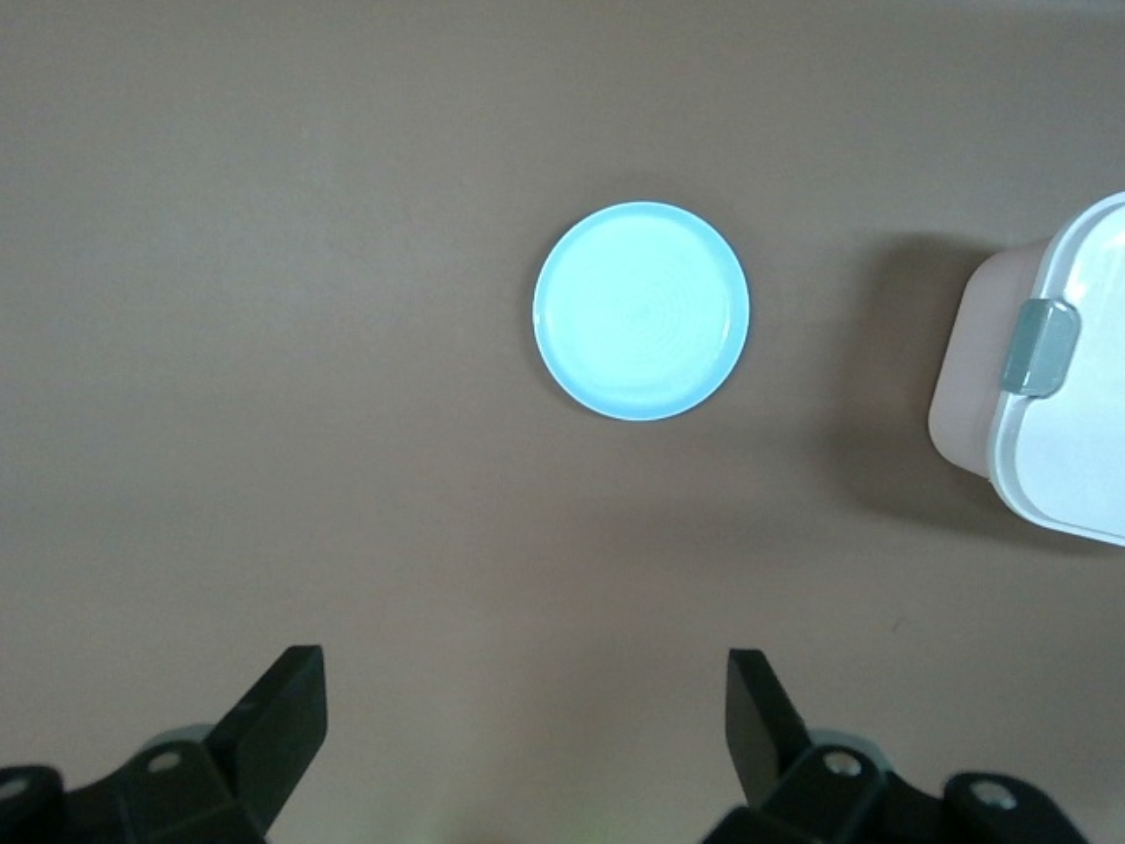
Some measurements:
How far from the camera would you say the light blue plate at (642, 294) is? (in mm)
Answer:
Around 597 mm.
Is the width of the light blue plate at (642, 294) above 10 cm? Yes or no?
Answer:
yes
